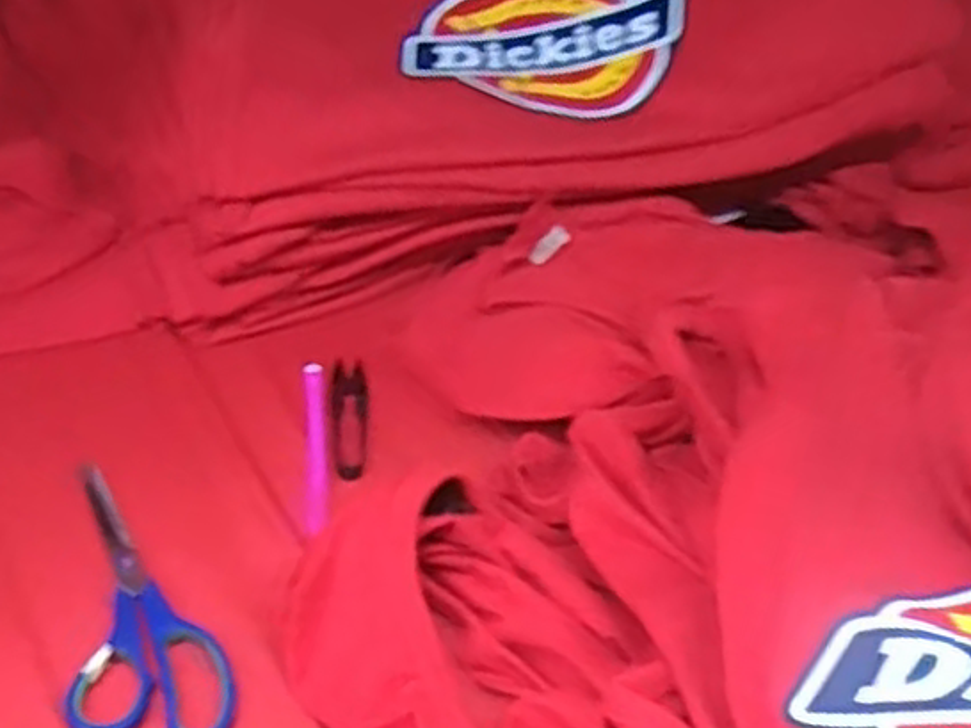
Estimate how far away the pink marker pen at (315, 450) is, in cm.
63.5
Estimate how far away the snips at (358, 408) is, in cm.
65.4
